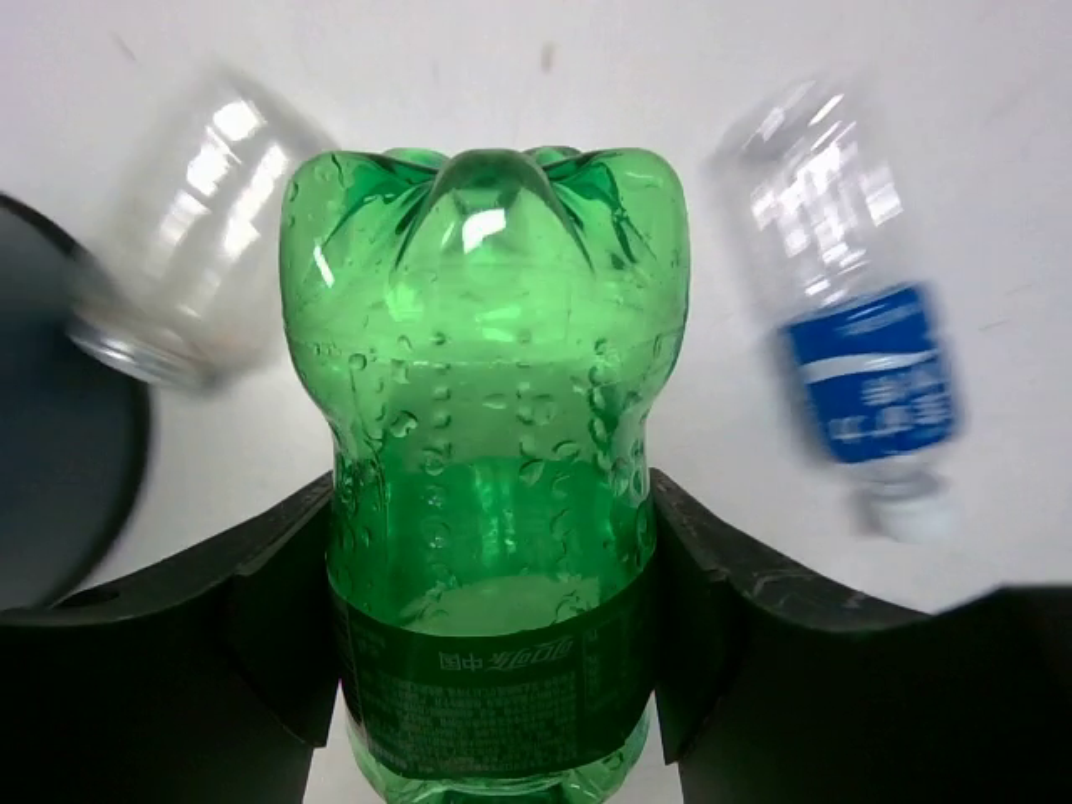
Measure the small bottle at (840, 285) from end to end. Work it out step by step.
Physical size ≈ 22.5 cm
Edges: (780, 96), (921, 540)
Apparent size = √((921 − 780)² + (540 − 96)²) = 466 px
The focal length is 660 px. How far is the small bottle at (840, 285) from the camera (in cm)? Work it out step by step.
Depth = focal length × physical size ÷ apparent size = 660 × 22.5 ÷ 466 = 31.9 cm
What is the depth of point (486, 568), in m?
0.095
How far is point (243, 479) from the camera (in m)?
0.329
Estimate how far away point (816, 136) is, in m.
0.328
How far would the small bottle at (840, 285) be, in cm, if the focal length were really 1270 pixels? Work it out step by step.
Depth = focal length × physical size ÷ apparent size = 1270 × 22.5 ÷ 466 = 61.3 cm
